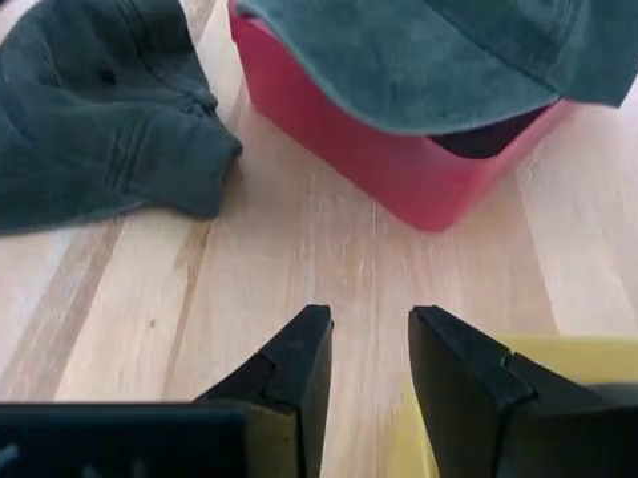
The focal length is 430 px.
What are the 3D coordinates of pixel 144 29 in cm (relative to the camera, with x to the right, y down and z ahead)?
(-11.6, -13.9, 28.9)

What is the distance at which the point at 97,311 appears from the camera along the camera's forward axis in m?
0.210

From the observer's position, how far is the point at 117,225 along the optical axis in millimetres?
239

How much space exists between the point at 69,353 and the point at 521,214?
0.256m

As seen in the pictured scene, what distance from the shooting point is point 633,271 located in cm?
24.3

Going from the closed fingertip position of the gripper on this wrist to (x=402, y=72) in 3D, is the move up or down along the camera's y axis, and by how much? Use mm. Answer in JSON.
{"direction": "up", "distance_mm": 96}

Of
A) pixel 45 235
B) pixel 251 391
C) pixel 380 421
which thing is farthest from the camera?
pixel 45 235

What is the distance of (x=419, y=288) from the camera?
8.95 inches

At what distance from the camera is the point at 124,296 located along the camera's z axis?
215mm

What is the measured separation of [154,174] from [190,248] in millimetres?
42

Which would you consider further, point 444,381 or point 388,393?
point 388,393

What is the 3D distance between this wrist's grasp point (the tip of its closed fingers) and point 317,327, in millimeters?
26

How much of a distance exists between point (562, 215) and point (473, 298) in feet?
0.301

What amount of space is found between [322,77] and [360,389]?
140 mm

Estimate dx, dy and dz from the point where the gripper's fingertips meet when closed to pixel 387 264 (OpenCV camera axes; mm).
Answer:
(24, -6, 126)

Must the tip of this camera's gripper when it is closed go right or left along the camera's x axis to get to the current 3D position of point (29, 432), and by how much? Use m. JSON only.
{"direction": "left", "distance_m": 0.038}

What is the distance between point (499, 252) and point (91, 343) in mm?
216

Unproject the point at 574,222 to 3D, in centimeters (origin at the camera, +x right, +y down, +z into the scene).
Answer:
(15.8, -1.0, 26.1)

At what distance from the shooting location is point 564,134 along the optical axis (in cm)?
30.9

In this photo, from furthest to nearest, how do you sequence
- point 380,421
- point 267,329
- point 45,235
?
point 45,235 > point 267,329 > point 380,421

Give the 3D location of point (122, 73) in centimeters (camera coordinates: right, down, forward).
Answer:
(-13.1, -11.0, 29.1)

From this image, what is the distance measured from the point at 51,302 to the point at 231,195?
107mm

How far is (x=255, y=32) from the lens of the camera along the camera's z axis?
234mm

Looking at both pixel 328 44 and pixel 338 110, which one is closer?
pixel 328 44

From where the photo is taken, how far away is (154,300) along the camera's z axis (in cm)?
21.4

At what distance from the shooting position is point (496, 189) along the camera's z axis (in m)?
0.273
